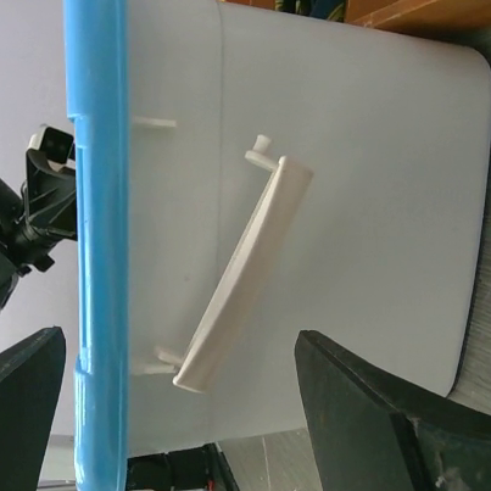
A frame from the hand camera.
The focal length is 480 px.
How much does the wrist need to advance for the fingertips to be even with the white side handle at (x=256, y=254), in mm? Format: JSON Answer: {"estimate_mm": 19}
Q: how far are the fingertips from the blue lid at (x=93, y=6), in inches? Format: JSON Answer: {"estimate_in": 4.3}
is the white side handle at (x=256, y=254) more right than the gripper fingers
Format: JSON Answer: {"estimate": true}
